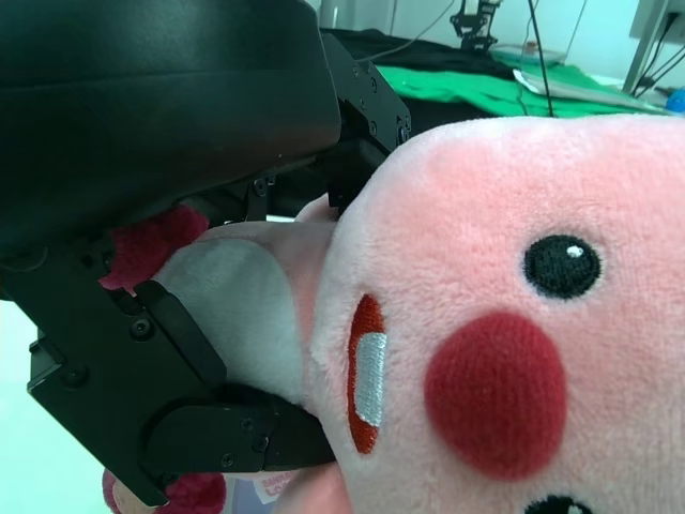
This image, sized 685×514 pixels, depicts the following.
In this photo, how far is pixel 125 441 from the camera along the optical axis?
0.077m

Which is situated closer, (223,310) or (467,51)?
(223,310)

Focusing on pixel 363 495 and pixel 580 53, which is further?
pixel 580 53

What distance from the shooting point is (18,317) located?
271 mm

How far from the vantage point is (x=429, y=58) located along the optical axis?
0.971 meters

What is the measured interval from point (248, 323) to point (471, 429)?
48mm

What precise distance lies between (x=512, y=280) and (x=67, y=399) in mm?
76

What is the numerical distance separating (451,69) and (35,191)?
0.999 meters

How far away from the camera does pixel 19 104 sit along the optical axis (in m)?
0.050

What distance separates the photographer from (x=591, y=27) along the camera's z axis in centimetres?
169.4

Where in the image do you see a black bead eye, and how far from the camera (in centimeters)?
[562,265], 6.0 centimeters

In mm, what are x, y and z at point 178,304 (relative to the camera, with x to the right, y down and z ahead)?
(-33, 9, 81)

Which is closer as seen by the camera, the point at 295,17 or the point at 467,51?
the point at 295,17

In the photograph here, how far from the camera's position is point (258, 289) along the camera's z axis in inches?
3.50

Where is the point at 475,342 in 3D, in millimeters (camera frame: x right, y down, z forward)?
(19, 12, 62)

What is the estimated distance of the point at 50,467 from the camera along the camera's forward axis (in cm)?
19.6

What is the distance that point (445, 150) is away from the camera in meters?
0.073

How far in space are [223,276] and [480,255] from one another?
0.175 feet
